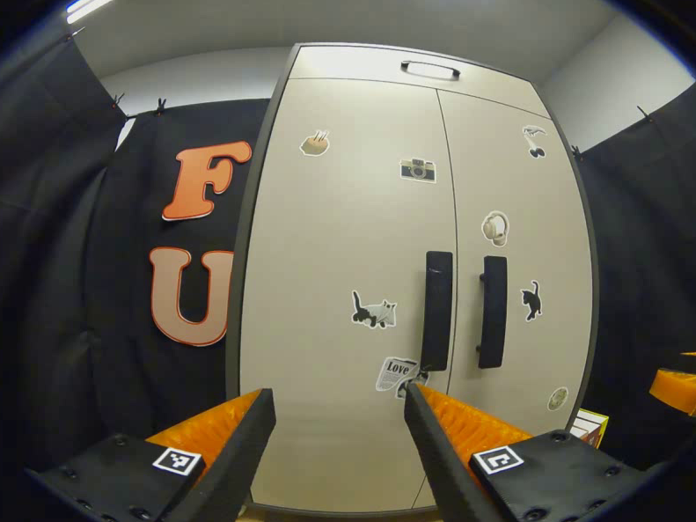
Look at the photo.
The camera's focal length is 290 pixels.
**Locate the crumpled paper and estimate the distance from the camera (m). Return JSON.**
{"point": null, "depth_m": null}

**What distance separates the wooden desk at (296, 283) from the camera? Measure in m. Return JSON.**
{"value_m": null}

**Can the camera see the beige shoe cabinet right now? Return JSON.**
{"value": true}

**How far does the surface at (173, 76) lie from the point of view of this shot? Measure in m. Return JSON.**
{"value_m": 0.981}

